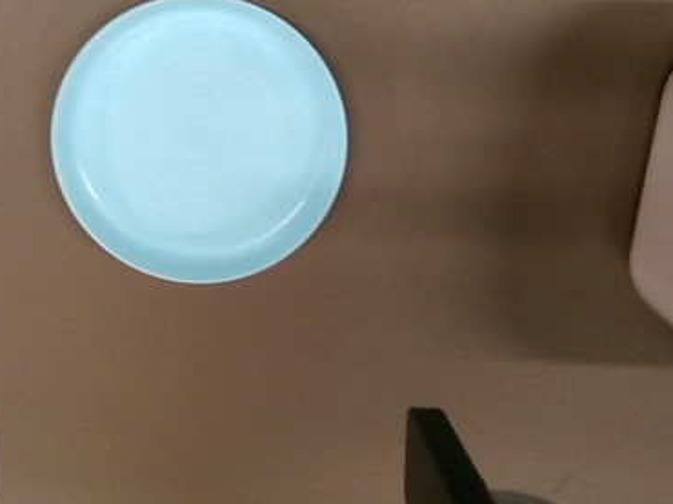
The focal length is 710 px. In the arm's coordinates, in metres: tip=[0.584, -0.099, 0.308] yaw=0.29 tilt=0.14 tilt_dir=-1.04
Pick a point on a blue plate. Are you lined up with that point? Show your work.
Blue plate: pixel (197, 139)
Where the gripper would land: (210, 173)
Error right in the picture ≈ -0.008 m
Error up in the picture ≈ 0.023 m
Picture right, in the arm's axes = (cos(yaw), sin(yaw)) = (cos(0.29), sin(0.29)) = (0.958, 0.286)
Picture up, in the arm's axes = (-sin(yaw), cos(yaw)) = (-0.286, 0.958)
Move = error right * picture right + error up * picture up = -0.008 * (0.958, 0.286) + 0.023 * (-0.286, 0.958) = (-0.014, 0.020) m
New position = tip + move = (0.584, -0.099) + (-0.014, 0.020) = (0.570, -0.079) m
Length of the move = sqrt((-0.014)^2 + 0.020^2) = 0.024 m
Lined up (within 0.02 m)? 0.024 >= 0.02, so no
